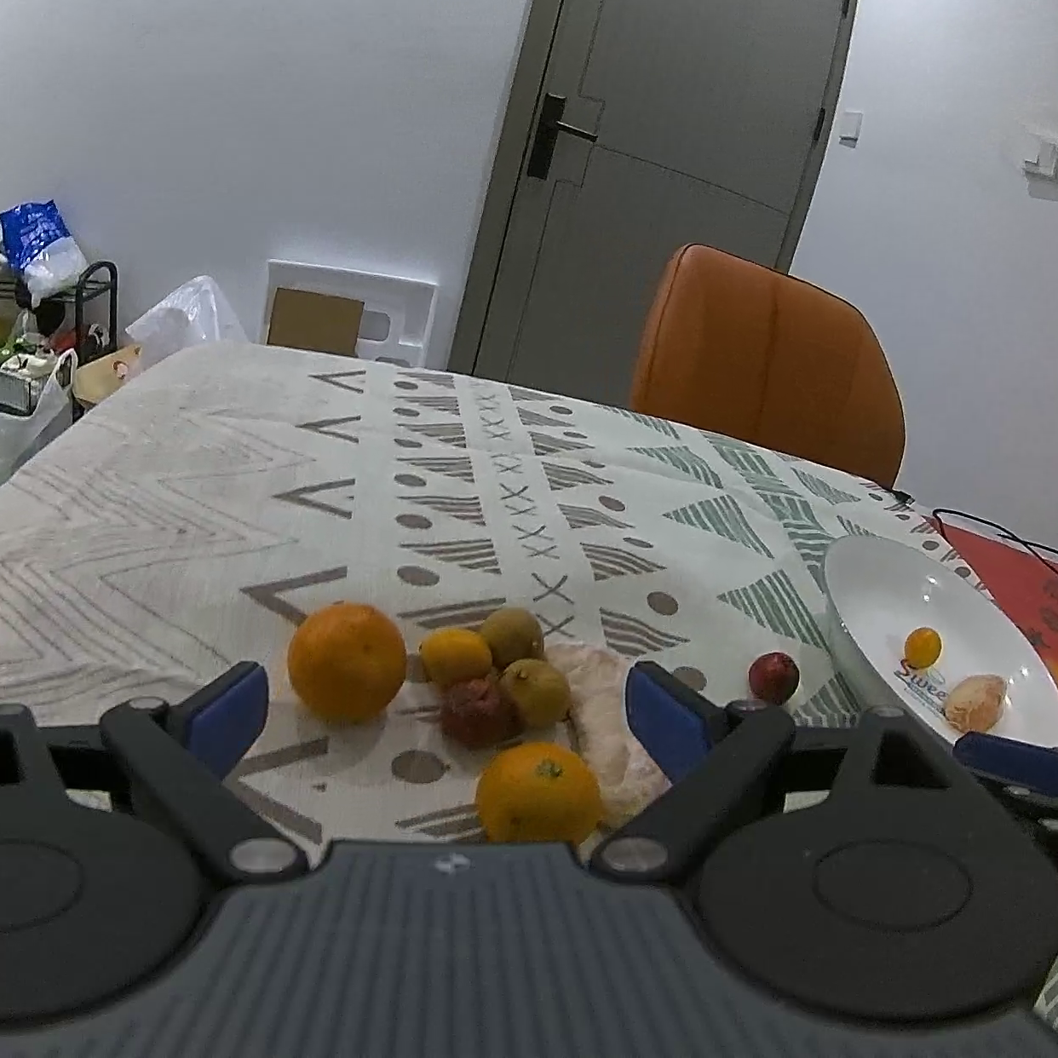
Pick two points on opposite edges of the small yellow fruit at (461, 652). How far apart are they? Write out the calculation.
True size ≈ 2.6 cm
Endpoints: (422, 669), (486, 642)
Size in pixels = √((486 − 422)² + (669 − 642)²) = 69 px
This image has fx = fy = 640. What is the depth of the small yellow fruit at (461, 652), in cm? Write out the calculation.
Distance from the camera = focal length × true size / size in pixels = 640 × 2.6 / 69 = 24.1 cm
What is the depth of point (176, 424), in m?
0.368
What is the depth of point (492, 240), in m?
1.558
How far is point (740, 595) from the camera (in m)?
0.329
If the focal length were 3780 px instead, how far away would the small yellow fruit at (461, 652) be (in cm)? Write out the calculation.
Distance from the camera = focal length × true size / size in pixels = 3780 × 2.6 / 69 = 142.4 cm
